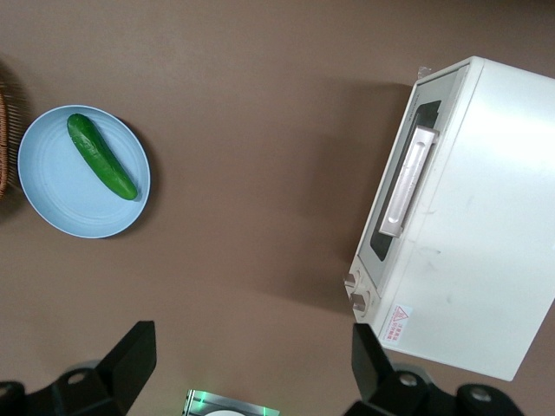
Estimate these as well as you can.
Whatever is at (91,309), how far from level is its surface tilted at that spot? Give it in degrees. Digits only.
0
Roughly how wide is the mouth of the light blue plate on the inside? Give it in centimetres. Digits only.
21.4
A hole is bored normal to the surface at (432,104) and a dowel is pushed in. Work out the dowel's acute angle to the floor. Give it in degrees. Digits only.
3
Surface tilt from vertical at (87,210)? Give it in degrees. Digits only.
89
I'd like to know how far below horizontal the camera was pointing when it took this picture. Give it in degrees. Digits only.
78
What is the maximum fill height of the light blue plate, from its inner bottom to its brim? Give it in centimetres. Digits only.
1.7
